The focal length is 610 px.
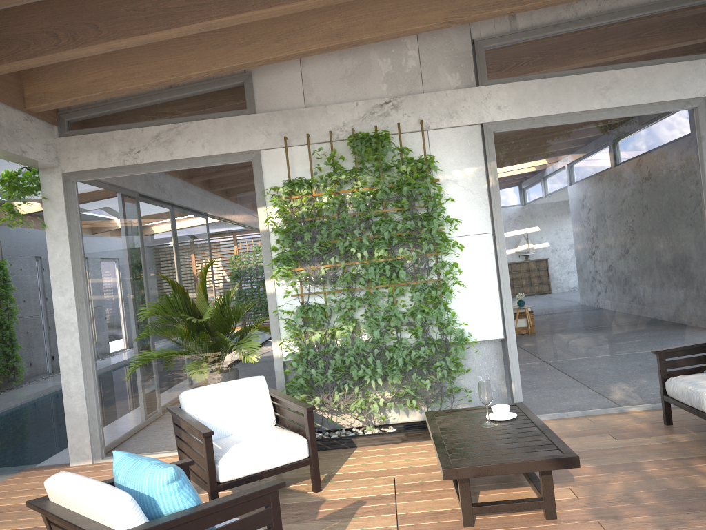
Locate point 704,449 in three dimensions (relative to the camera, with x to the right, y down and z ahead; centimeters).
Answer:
(242, 127, 421)

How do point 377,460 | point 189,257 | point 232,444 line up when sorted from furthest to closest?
point 189,257, point 377,460, point 232,444

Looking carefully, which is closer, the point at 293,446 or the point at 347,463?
the point at 293,446

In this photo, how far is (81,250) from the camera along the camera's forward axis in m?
5.59

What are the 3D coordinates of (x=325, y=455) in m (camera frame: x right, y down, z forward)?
(-0.22, 1.56, 5.02)

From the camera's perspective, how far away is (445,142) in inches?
214

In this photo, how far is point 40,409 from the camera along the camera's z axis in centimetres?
918

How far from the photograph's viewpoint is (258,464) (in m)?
3.98

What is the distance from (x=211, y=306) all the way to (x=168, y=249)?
0.65 meters

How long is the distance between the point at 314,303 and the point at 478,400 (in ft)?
5.61

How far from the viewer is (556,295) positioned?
5.41m

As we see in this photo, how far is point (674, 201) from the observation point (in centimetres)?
536

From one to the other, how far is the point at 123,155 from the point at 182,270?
45.9 inches

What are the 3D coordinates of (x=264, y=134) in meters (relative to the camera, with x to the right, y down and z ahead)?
(-0.79, -1.17, 5.47)

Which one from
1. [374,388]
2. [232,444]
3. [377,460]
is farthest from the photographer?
[374,388]

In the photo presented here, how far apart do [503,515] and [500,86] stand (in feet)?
11.7

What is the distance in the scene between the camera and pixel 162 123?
553cm

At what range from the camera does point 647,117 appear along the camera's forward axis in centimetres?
537

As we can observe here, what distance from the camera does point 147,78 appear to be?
501 centimetres

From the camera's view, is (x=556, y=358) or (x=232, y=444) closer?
(x=232, y=444)

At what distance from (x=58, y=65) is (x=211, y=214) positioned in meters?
1.72

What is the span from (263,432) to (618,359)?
3.17 metres

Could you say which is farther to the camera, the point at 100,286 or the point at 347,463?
the point at 100,286
